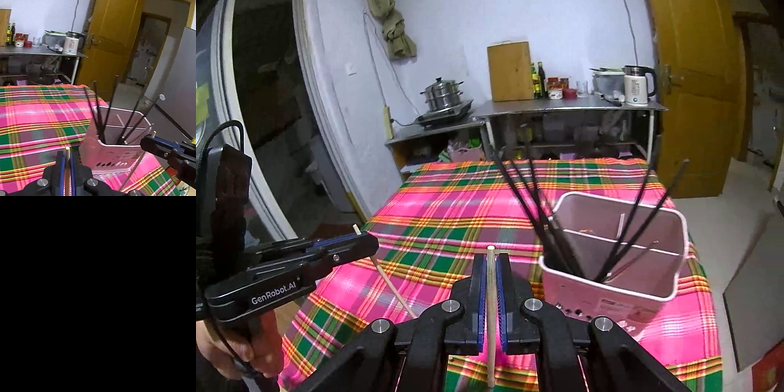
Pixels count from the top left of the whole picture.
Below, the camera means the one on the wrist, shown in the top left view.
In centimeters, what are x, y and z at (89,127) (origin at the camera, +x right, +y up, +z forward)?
(-2.0, -7.2, 33.2)

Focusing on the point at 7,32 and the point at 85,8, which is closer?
the point at 7,32

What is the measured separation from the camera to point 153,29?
304.3 centimetres

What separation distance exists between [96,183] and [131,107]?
2.51 meters

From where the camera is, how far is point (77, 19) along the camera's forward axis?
1.65 meters

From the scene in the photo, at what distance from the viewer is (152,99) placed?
9.877ft

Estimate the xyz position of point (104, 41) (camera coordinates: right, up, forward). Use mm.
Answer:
(112, 708, 1664)

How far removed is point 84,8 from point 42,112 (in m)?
1.72

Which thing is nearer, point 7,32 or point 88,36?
point 7,32

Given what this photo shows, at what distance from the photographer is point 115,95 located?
8.766 feet

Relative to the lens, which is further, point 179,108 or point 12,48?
point 12,48

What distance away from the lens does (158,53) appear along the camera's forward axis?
2.77m

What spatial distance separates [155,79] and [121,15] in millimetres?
1739

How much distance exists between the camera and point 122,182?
1.032 ft

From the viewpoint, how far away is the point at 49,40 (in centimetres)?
143.5

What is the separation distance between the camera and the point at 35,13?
4.202ft

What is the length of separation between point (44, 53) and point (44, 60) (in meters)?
0.36
